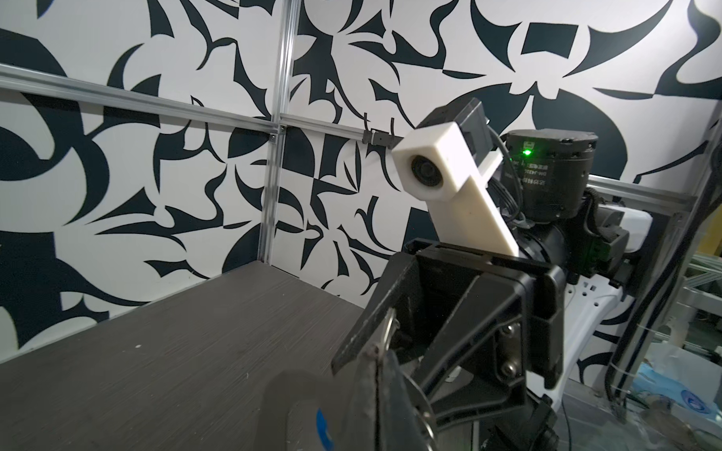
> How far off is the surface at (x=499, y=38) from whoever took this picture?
About 58.0 cm
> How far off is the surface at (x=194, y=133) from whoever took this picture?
About 65.4 cm
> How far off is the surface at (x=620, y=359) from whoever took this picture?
About 56.0 cm
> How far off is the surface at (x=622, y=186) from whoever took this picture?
About 51.8 cm
